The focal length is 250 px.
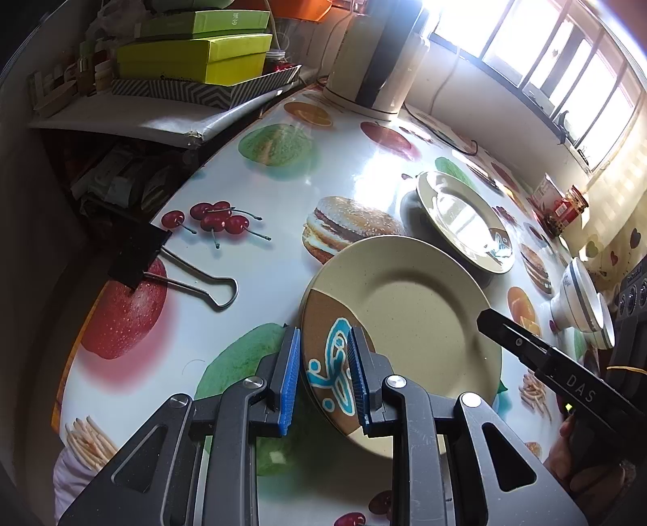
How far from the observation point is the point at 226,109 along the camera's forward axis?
26.4cm

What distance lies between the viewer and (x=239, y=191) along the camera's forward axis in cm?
19.0

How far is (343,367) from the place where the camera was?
0.118 m

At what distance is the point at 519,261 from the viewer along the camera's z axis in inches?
10.42

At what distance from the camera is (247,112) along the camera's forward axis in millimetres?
297

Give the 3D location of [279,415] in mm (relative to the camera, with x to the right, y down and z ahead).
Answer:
(-13, 45, 67)

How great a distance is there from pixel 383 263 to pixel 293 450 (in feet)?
0.411

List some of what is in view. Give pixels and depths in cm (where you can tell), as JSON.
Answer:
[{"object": "beige plate", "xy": [413, 308], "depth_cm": 15.4}, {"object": "fruit-print table", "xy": [275, 267], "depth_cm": 16.4}, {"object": "jar", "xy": [570, 206]}, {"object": "binder clip", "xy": [178, 267], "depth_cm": 14.5}]

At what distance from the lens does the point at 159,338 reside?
0.391 ft

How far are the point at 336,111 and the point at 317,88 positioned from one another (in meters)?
0.126

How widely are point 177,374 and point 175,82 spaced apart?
1.229ft

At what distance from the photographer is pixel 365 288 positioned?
14.8cm

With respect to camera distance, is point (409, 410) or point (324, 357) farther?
point (324, 357)

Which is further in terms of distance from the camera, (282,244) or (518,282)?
(518,282)

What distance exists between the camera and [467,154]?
41.9 centimetres

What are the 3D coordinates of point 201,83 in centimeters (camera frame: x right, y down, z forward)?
(-16.2, -25.3, 23.2)

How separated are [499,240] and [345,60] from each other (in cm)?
35.0

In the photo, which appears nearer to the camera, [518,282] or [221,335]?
[221,335]
